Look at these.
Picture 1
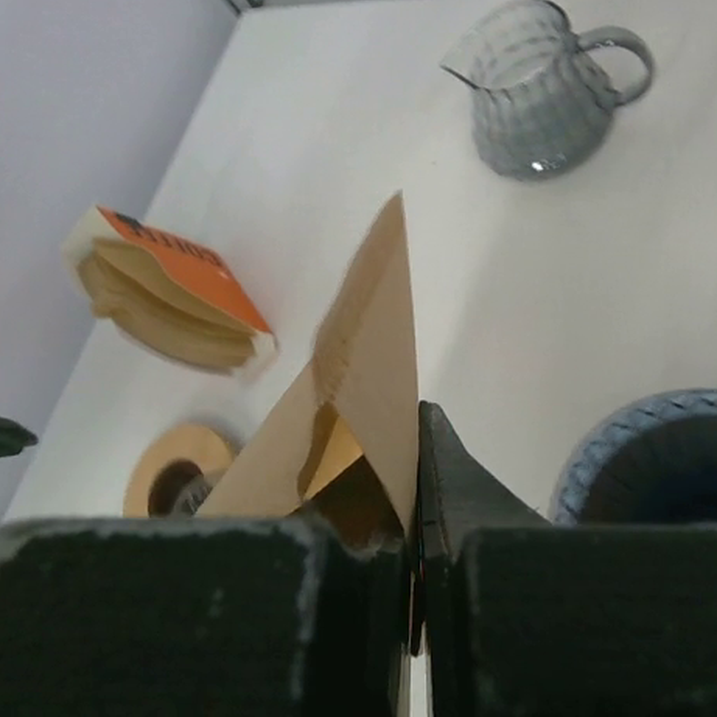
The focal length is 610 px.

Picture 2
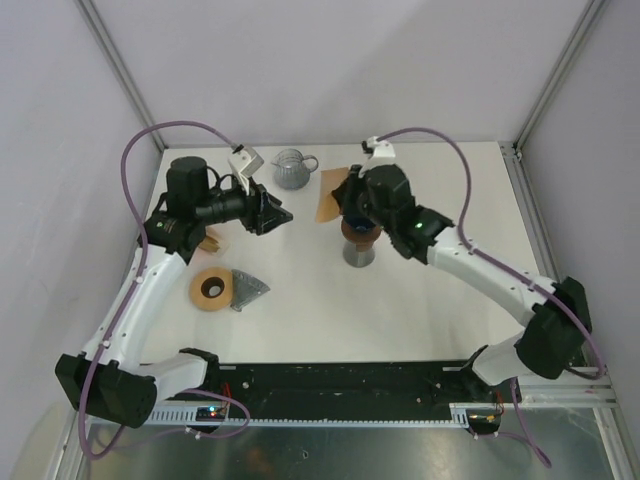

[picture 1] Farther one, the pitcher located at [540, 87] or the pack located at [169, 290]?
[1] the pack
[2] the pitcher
[1] the pack
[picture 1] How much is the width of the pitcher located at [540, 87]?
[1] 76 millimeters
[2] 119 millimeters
[2] 119 millimeters
